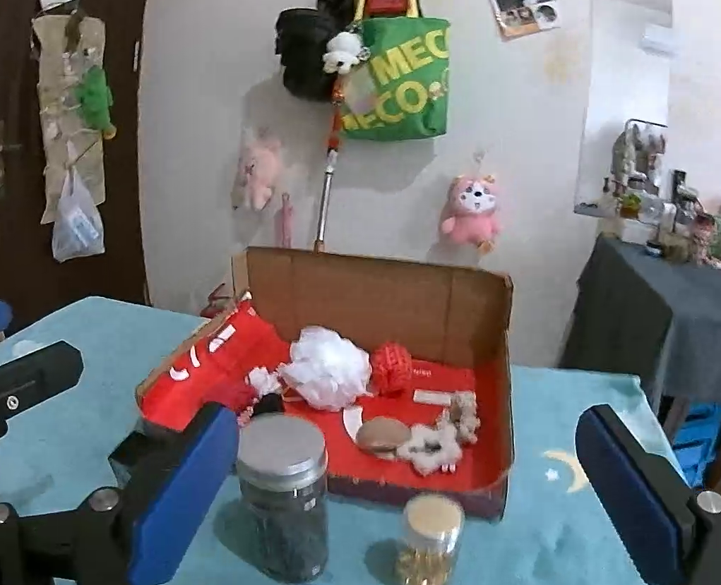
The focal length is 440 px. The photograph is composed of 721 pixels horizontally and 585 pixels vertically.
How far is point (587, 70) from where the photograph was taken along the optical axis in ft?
3.60

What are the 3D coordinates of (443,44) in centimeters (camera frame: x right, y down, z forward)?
(21.9, -70.5, 107.8)

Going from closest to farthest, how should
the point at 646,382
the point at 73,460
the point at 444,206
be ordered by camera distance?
1. the point at 73,460
2. the point at 646,382
3. the point at 444,206

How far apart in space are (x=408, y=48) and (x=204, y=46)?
0.87m

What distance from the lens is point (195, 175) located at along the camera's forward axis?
64.22 inches

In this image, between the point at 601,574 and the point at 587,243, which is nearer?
the point at 601,574

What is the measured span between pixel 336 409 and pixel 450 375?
0.17 metres

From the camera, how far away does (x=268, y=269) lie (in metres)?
0.59

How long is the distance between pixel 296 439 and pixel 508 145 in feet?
4.11

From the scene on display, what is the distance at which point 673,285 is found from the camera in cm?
80.8

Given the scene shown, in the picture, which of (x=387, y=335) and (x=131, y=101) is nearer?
(x=387, y=335)

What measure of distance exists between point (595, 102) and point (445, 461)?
4.079ft

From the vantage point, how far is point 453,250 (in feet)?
4.71

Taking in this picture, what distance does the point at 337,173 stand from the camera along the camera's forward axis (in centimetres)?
146.1

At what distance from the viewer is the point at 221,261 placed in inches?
67.81

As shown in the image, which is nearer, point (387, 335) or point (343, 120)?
point (387, 335)

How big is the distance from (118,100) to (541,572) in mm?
1940

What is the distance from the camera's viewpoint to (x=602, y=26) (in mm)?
1027

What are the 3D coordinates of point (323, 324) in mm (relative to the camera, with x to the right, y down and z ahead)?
(-51, 43, 598)

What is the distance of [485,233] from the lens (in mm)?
1302

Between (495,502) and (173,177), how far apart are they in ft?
5.73

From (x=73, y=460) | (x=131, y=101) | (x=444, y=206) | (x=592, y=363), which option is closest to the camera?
(x=73, y=460)

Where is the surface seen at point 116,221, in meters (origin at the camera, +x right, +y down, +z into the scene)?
(-1.038, -0.293, 1.627)
